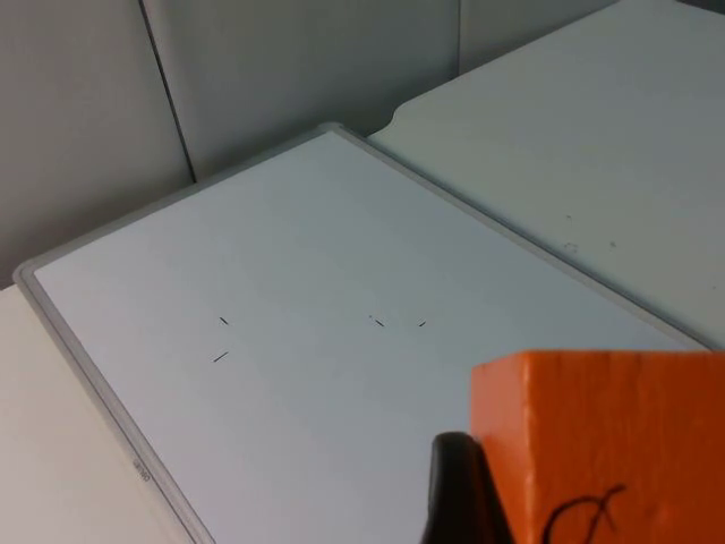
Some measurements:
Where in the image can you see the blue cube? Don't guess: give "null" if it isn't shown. null
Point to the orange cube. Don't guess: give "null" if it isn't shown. (612, 419)
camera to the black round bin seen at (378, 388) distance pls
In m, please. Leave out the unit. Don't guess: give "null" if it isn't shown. null
